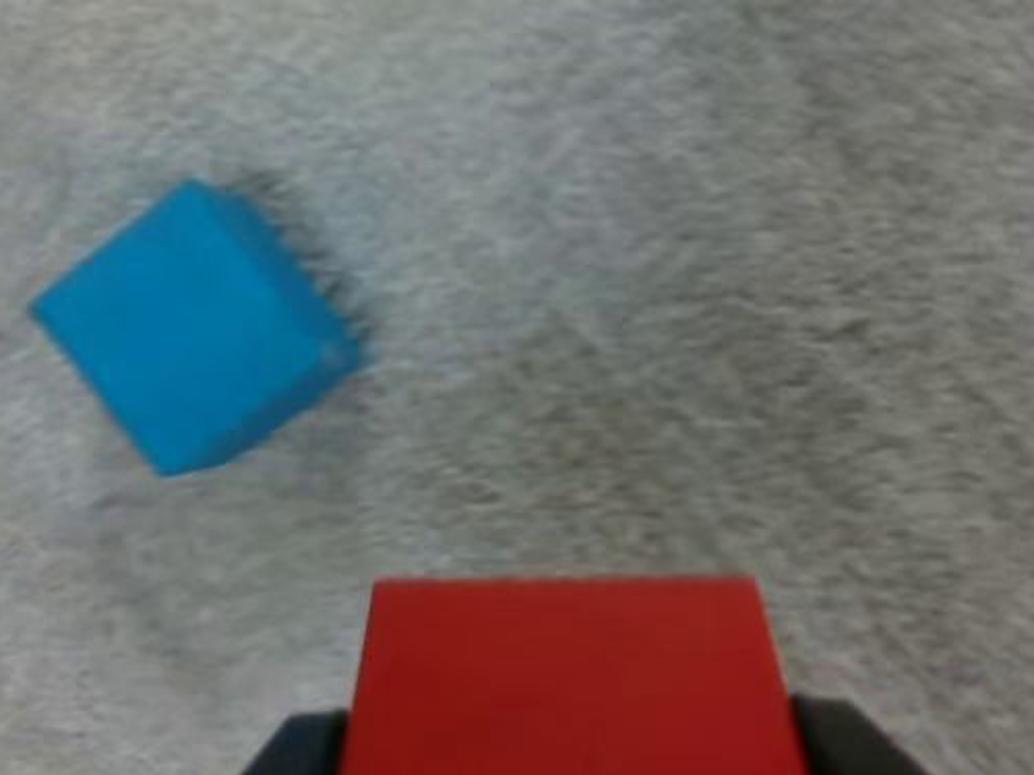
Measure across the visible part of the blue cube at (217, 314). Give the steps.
Real size ≈ 4.7 cm
Opposite edges: (104, 404), (293, 256)
Apparent size = sqrt((293 - 104)^2 + (404 - 256)^2) = 240 px
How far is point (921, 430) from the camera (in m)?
0.247
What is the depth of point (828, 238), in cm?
24.3
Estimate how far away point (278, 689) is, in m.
0.260
